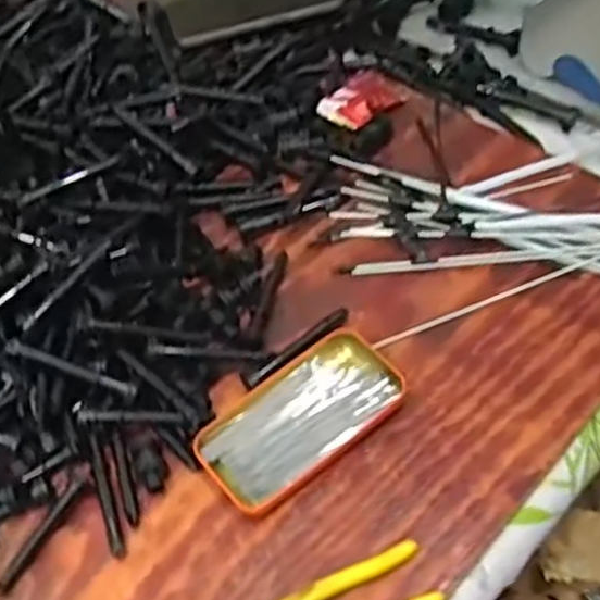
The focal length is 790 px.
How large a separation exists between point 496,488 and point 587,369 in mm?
114

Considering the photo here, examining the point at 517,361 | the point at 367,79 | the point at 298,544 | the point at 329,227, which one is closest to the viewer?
the point at 298,544

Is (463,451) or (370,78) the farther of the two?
(370,78)

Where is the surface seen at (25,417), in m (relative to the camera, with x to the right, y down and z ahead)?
(-0.191, 0.083, 0.540)

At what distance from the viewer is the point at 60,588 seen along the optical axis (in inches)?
19.64

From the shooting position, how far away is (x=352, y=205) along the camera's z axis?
661 mm

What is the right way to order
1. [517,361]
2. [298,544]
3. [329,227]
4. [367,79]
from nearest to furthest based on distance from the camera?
[298,544]
[517,361]
[329,227]
[367,79]

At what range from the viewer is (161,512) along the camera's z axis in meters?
0.53

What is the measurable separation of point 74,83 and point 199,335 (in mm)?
301

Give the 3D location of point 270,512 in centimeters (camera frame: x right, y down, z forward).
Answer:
(-2.0, 14.3, 51.4)

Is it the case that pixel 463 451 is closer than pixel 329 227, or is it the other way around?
pixel 463 451

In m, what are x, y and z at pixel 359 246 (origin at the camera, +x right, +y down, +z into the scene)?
(0.047, -0.040, 0.635)

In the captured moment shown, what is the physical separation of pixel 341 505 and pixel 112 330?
0.21m

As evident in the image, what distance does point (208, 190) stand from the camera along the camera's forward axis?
26.62 inches

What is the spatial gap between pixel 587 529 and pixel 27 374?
46.3 centimetres

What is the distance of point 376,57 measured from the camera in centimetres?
77.7

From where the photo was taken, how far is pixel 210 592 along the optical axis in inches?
19.12

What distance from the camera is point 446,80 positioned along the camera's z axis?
0.74 meters

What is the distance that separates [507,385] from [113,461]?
0.28 metres

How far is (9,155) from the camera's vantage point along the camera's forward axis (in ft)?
2.36

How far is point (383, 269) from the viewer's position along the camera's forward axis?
62.2 centimetres

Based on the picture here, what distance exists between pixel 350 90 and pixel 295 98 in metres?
0.05

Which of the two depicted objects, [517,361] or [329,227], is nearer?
[517,361]
